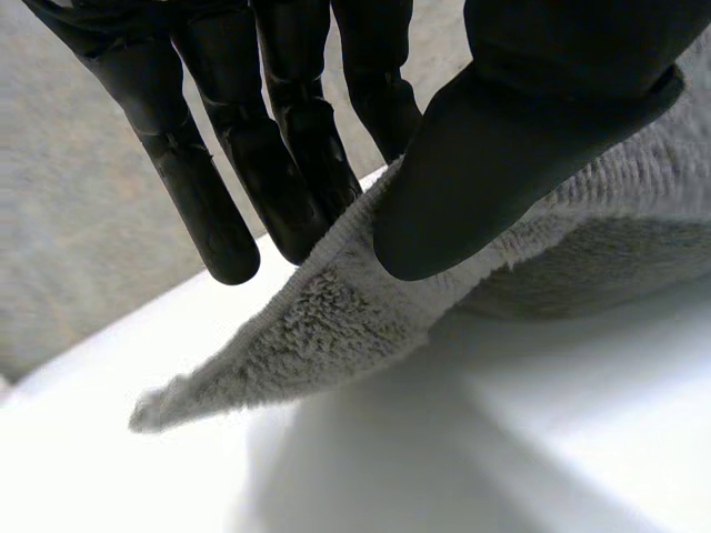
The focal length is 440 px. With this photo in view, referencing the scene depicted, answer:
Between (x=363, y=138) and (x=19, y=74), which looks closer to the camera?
(x=19, y=74)

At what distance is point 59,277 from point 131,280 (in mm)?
85

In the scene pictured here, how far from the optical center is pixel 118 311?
23.35 inches

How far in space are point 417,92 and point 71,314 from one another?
1.938 ft

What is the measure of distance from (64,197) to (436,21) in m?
0.582

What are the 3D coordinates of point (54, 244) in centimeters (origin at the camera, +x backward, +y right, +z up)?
(-55.1, -38.4, 3.2)

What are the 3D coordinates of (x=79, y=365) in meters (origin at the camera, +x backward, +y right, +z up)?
(-0.494, -0.317, -0.109)

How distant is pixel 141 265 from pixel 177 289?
5.7 cm

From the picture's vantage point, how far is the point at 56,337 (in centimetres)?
57.4

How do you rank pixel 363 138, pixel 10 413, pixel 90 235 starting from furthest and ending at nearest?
pixel 363 138, pixel 90 235, pixel 10 413

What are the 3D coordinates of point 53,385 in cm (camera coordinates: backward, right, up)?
(-47.6, -33.3, -12.7)

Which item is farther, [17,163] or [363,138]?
[363,138]

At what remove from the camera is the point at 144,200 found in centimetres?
57.7

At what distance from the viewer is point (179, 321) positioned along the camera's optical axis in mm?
474

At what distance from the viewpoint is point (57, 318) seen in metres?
0.569

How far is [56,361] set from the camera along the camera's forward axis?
0.556 meters

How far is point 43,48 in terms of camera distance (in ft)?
1.660

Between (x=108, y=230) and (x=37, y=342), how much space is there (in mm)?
174

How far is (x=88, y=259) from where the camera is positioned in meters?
0.568

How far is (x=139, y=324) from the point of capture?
0.531 metres

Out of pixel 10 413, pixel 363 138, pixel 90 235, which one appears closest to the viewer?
pixel 10 413

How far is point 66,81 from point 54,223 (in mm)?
173
